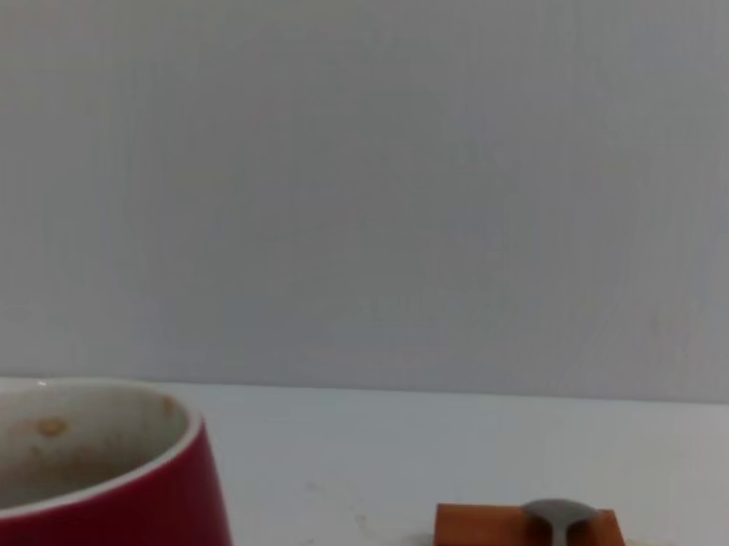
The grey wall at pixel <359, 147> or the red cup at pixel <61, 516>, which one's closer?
The nearer one is the red cup.
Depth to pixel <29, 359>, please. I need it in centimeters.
Looks like 50.3cm.
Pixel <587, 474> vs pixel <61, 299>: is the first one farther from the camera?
no
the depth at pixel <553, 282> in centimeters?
43.5cm, roughly.
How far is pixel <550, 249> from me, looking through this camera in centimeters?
Maybe 43.0cm.
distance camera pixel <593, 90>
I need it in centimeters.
40.6cm, roughly.
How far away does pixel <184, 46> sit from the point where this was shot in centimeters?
That's 43.1cm.
